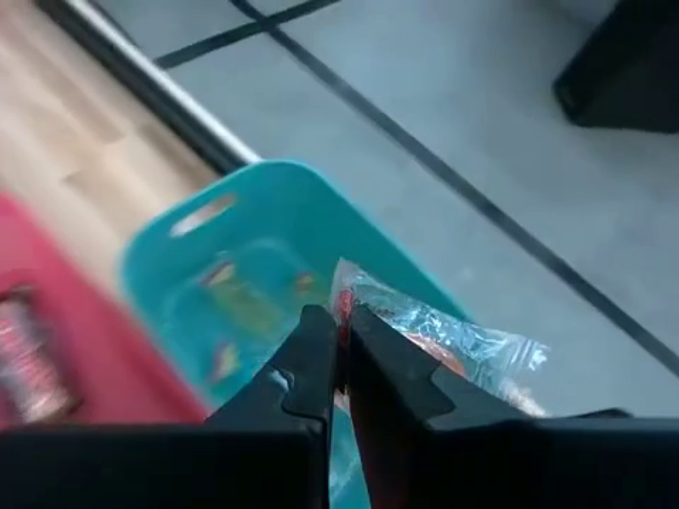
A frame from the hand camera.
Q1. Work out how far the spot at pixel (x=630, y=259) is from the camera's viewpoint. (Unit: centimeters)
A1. 179.1 cm

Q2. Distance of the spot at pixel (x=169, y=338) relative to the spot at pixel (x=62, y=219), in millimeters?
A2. 127 mm

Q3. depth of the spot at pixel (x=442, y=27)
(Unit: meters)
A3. 2.248 m

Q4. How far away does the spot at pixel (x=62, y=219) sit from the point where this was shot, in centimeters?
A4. 32.5 cm

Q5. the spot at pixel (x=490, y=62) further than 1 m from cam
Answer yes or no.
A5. yes

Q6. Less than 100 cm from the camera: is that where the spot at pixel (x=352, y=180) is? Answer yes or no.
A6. no

